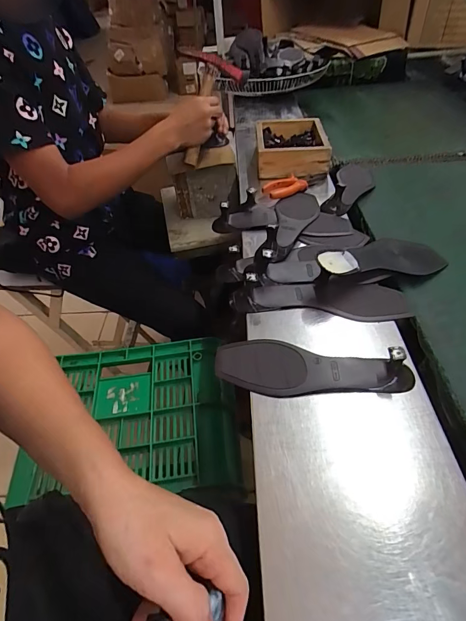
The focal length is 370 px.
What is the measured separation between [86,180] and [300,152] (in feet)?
1.428

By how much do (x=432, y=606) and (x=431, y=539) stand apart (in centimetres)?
4.7

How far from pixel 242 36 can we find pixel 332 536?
160.1 cm

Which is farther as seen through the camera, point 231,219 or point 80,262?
point 80,262

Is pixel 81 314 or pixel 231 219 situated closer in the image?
pixel 231 219

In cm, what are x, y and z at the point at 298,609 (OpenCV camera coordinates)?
(5.2, 23.8, 29.2)

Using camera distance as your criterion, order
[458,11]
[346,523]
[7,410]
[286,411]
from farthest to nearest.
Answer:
1. [458,11]
2. [286,411]
3. [346,523]
4. [7,410]

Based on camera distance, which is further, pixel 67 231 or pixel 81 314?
pixel 81 314

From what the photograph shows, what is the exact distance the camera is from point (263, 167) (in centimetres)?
79.5

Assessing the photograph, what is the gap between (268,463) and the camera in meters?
0.366

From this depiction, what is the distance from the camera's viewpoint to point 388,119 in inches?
51.17

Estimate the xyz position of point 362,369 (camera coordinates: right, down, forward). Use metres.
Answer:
(0.152, 0.069, 0.433)

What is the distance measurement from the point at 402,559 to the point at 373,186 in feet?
2.294

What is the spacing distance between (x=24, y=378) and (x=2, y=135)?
0.545m

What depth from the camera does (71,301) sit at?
5.500ft

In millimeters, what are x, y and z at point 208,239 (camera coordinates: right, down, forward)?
(-60, -171, 884)

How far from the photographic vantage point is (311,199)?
0.731m

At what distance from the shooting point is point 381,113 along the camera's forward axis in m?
1.351

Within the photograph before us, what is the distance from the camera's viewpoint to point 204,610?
0.713 ft

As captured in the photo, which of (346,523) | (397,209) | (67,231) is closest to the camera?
(346,523)

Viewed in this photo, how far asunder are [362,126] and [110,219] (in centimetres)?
95.7

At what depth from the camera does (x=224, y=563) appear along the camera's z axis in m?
0.235

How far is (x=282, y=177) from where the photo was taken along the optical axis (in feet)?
2.582
